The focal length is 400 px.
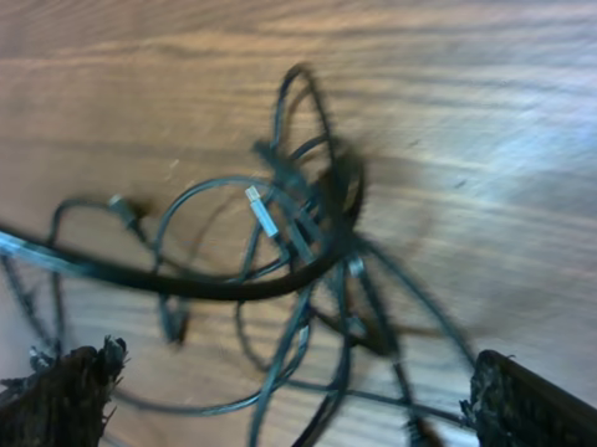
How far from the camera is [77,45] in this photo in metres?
0.316

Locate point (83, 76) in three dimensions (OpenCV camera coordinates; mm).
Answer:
(-169, -116, 314)

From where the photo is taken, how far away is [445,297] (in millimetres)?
189

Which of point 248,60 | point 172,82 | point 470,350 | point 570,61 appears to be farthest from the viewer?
point 172,82

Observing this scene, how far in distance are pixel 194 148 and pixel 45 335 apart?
0.249 m

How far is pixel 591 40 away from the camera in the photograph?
0.155 m

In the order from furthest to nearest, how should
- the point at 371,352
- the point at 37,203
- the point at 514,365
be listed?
the point at 37,203 > the point at 371,352 > the point at 514,365

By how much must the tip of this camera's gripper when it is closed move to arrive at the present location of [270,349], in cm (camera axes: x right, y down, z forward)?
(-1.6, 4.1, 14.6)

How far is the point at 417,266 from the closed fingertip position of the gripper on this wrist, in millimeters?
116

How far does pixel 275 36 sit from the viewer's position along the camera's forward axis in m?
0.225

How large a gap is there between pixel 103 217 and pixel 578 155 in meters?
0.305

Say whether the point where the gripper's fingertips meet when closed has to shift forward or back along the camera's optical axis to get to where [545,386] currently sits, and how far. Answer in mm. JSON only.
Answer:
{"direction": "back", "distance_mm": 22}

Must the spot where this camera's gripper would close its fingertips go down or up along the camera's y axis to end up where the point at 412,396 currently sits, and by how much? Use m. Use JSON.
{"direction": "down", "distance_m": 0.052}

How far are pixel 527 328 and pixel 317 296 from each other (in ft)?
0.332

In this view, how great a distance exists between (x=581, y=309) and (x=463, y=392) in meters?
0.063

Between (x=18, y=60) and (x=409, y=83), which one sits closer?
(x=409, y=83)

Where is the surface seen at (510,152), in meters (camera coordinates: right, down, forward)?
(0.090, -0.030, 0.171)

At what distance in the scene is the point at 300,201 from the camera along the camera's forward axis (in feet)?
0.721

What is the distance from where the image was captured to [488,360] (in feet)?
0.292

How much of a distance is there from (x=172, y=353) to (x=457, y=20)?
0.867ft

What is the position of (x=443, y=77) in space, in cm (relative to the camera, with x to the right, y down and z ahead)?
(6.6, -6.6, 18.3)

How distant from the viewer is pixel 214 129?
0.251 metres

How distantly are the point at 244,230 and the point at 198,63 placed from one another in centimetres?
11.1

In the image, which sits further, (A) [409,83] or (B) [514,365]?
(A) [409,83]

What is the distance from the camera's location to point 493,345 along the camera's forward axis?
0.180 meters

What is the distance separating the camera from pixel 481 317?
0.181 meters

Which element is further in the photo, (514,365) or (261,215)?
(261,215)
